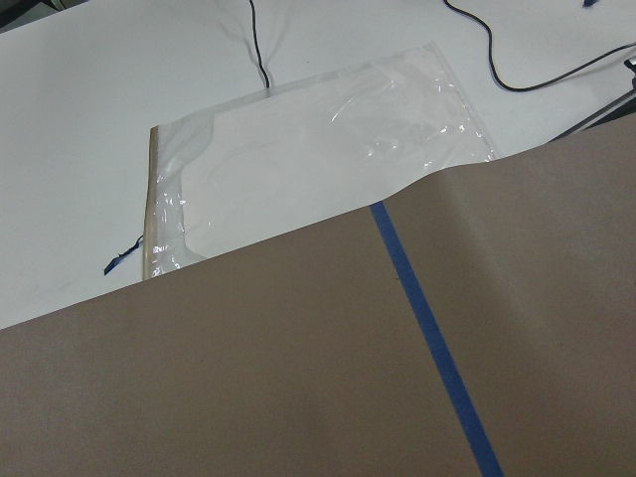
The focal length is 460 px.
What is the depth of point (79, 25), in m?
0.779
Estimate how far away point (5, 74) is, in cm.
74.4
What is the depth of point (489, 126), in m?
0.493
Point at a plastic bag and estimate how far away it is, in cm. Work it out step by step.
Pixel: (263, 164)
Edge pixels: (147, 204), (461, 98)
Apparent size = √((461 − 147)² + (204 − 98)²) = 331 px
Real size ≈ 37.6 cm
Depth = focal length × real size / apparent size = 460 × 37.6 / 331 = 52.3 cm
